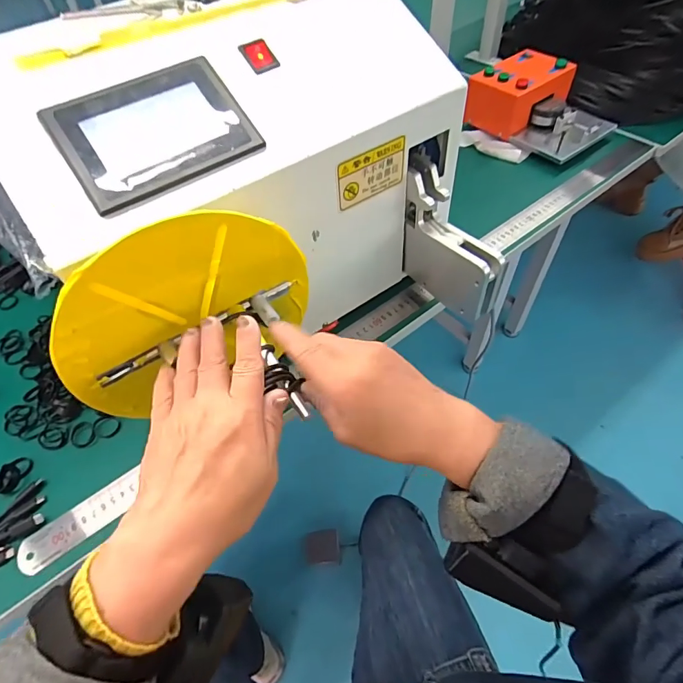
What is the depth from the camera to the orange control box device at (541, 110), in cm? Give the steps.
Edges: (464, 122), (613, 123)
Real size across the view: about 26.1 cm
Size in the image = sqrt((613 - 464)^2 + (123 - 122)^2) = 149 px
Focal length: about 420 px
Distance from the camera = focal length * real size / size in the image = 420 * 26.1 / 149 = 73.6 cm
